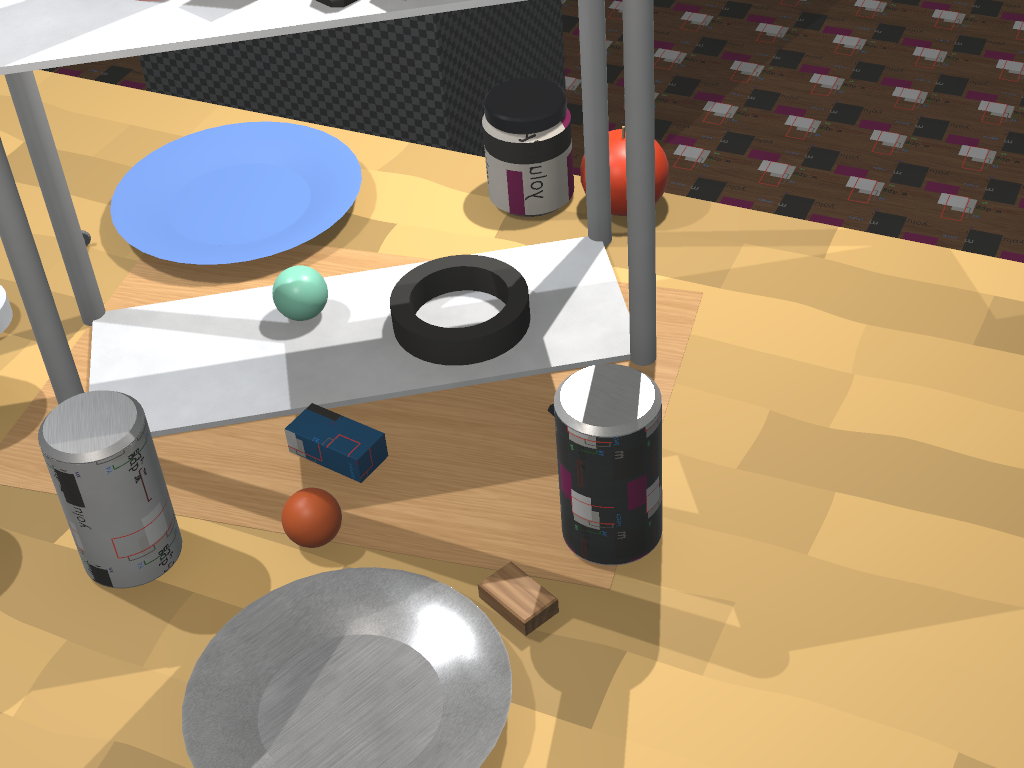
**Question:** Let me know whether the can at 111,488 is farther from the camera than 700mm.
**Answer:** yes

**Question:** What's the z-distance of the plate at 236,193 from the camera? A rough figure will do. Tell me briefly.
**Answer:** From the lens, the plate at 236,193 is about 1361mm away.

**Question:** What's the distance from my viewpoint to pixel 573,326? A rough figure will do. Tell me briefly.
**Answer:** Pixel 573,326 sits 1191mm from the camera.

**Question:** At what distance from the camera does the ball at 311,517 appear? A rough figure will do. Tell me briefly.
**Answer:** The ball at 311,517 appears at a camera distance of 1016mm.

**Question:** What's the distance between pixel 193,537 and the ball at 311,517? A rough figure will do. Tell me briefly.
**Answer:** The distance separating pixel 193,537 and the ball at 311,517 is roughly 96mm.

